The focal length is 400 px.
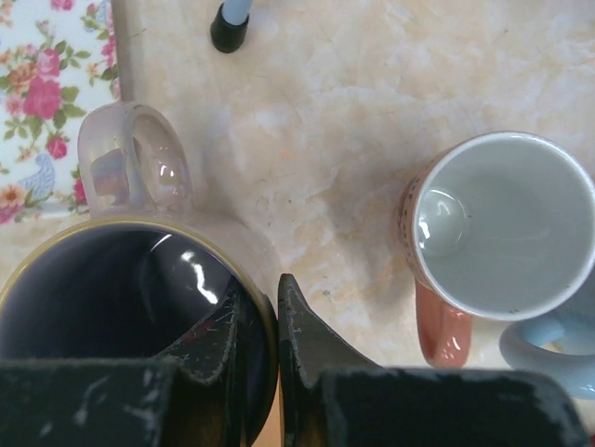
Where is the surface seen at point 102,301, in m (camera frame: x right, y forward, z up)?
(-0.076, 0.153, -0.030)

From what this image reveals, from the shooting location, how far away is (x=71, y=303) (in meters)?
0.136

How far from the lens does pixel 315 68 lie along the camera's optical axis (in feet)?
0.775

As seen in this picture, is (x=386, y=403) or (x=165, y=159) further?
(x=165, y=159)

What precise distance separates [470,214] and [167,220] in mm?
175

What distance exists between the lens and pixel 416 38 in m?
0.236

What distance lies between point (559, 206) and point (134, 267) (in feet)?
0.579

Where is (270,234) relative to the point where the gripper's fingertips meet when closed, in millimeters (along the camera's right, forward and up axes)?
(-5, 89, 15)

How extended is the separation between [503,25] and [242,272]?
221mm

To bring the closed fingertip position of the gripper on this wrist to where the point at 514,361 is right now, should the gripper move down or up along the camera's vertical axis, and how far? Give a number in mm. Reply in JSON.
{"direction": "down", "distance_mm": 44}

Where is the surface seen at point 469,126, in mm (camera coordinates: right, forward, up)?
(98, 236, 56)

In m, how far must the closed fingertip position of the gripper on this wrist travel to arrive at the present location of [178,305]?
0.057

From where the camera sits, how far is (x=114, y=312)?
0.160 m

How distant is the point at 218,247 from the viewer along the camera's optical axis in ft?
0.374

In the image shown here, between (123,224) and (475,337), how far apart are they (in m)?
0.208

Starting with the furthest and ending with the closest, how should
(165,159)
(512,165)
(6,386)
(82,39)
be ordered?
(82,39) → (512,165) → (165,159) → (6,386)

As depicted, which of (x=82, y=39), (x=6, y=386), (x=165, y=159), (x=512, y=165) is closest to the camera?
(x=6, y=386)

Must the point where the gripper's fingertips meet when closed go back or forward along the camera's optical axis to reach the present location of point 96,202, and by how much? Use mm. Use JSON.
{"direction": "back", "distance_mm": 18}

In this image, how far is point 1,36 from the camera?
23.3cm

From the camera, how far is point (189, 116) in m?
0.237

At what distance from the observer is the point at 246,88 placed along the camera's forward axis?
236 millimetres

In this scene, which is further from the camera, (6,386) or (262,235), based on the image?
(262,235)

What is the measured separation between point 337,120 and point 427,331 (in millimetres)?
126

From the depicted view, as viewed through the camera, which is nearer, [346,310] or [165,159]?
[165,159]

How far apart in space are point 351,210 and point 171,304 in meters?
0.114

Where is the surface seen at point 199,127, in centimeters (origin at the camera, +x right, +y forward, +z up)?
(-5.9, 23.7, 5.7)

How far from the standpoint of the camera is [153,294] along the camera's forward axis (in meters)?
0.180
